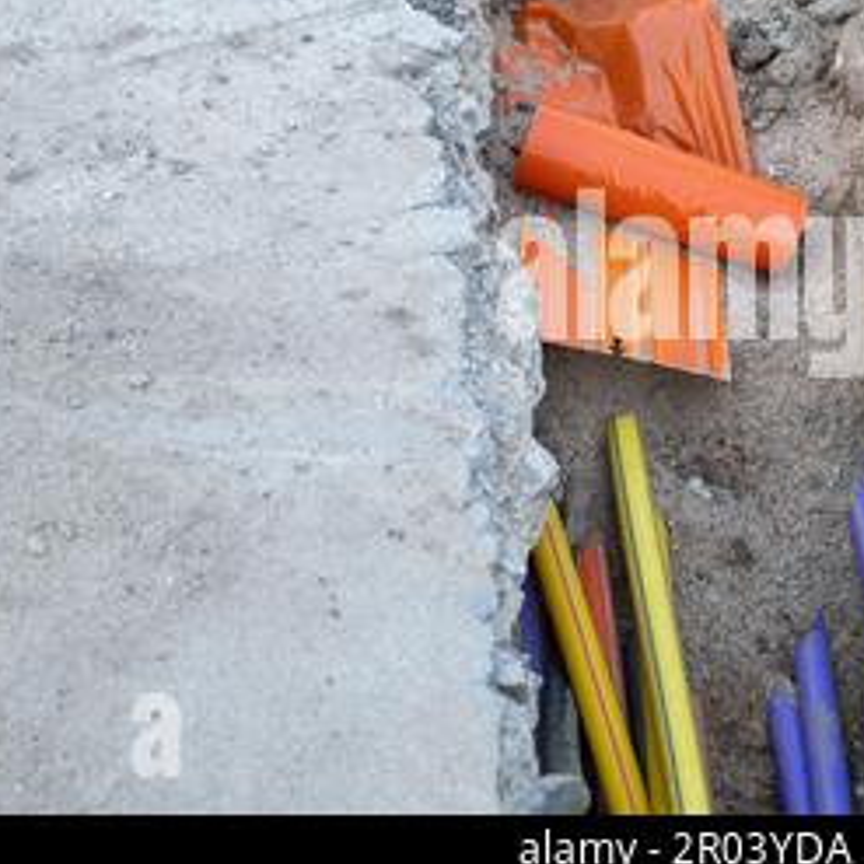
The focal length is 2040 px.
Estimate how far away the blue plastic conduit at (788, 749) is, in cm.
367.9
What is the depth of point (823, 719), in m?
3.699
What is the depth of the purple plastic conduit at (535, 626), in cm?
364.6
